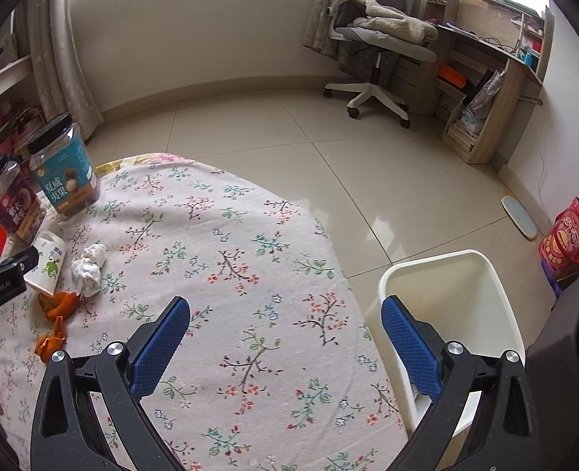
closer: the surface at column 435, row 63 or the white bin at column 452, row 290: The white bin at column 452, row 290.
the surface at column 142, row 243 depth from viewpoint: 0.264 meters.
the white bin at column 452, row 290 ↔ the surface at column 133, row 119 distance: 1.662 meters.
